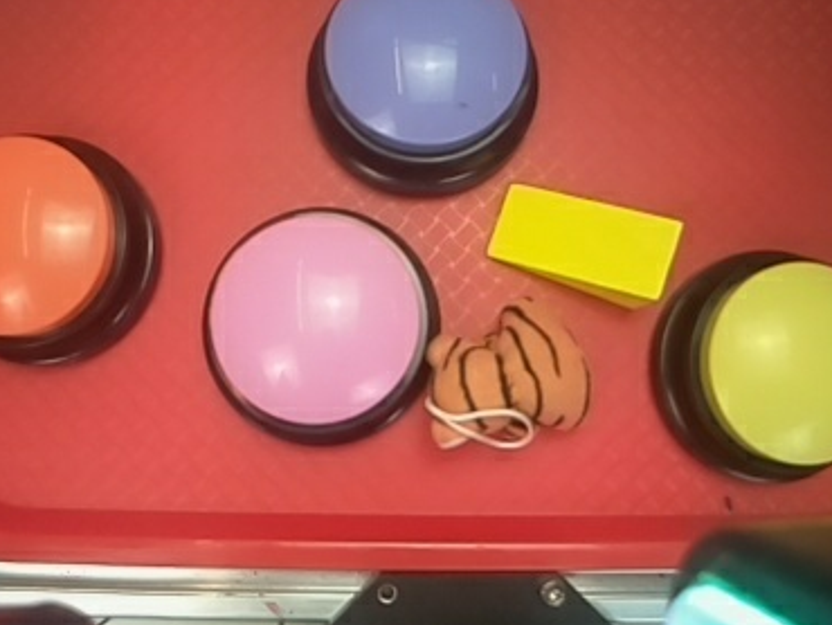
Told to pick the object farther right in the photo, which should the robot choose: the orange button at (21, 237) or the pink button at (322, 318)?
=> the pink button
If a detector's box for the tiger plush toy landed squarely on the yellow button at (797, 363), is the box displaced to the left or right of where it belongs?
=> right
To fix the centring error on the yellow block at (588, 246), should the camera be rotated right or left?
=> right
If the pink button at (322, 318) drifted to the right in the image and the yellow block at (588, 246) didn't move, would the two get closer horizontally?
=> yes
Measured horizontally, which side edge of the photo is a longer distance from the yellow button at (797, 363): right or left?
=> left
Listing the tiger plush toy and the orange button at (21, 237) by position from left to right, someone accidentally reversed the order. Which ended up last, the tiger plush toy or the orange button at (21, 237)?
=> the orange button
